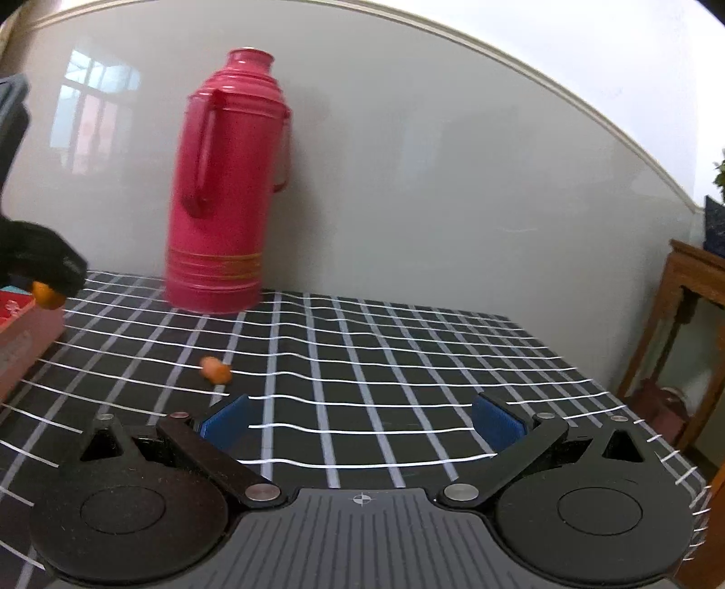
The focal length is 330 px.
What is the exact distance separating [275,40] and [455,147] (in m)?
0.372

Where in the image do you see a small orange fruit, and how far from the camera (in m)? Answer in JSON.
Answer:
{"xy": [216, 369], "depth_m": 0.278}

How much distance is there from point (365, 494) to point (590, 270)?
2.889ft

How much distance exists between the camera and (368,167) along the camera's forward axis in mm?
528

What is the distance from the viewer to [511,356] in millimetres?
477

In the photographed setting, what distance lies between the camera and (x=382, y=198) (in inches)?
21.68

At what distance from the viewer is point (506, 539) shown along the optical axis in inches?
1.65

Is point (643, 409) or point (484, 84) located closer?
point (484, 84)

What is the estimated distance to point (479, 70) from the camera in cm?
49.7

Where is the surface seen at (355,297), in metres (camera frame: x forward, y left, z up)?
(0.598, 0.010, 0.027)

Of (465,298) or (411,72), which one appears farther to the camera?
(465,298)

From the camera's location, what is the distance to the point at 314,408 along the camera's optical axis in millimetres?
281

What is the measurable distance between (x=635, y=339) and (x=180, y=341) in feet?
4.070

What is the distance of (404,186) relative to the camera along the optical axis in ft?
1.809

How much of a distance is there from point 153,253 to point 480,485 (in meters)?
0.589

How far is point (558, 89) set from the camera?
532mm

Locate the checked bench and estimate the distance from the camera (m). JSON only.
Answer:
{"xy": [408, 363], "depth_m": 0.397}

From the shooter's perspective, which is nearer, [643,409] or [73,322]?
[73,322]

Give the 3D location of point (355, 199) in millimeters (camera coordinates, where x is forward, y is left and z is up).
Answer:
(542, 8, 189)
